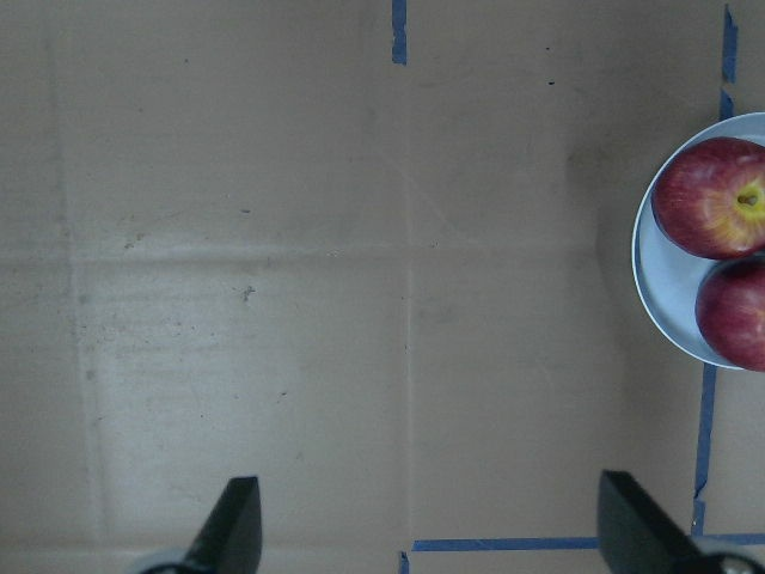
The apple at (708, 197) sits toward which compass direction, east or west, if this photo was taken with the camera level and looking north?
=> east
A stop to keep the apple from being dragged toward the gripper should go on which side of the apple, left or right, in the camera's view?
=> left
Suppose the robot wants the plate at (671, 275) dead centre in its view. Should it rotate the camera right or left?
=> right
